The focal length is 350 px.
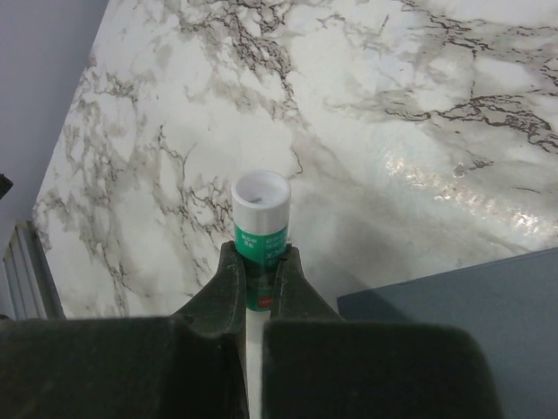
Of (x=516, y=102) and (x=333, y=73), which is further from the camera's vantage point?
(x=333, y=73)

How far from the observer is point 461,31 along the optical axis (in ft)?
0.47

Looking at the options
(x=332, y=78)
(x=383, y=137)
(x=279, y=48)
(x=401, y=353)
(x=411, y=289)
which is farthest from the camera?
(x=279, y=48)

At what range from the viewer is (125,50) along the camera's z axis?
1.210ft

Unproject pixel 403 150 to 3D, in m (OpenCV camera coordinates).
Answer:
(0.053, -0.025, 0.150)

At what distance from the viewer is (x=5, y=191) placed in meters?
0.15

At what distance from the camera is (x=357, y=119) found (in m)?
0.17

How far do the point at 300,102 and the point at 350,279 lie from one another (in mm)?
99

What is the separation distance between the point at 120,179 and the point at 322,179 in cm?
22.3

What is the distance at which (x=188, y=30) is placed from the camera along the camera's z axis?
0.29 metres

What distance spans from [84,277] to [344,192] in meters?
0.29

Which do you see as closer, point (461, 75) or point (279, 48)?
point (461, 75)

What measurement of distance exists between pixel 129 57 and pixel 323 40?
253mm

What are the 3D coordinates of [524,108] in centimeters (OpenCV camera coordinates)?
(8.7, -3.6, 12.3)

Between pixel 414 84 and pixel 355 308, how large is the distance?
0.329 feet

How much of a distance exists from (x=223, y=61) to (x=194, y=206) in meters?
0.10

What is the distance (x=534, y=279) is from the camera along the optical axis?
0.11m

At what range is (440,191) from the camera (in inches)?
5.37

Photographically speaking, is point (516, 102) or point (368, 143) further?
point (368, 143)

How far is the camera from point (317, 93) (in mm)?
186

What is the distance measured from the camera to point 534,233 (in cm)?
11.5

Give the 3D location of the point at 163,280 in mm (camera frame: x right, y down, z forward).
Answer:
(-81, 50, 250)

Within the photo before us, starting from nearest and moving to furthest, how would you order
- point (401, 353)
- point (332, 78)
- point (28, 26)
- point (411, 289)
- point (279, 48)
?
point (401, 353) → point (411, 289) → point (332, 78) → point (279, 48) → point (28, 26)
